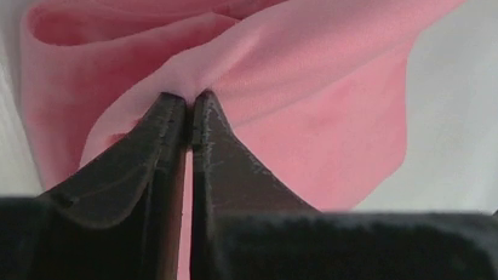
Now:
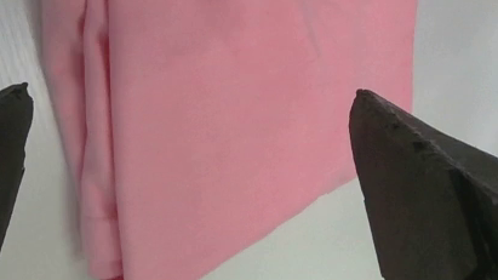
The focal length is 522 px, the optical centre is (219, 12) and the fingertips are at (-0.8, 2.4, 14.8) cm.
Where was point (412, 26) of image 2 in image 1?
[408, 49]
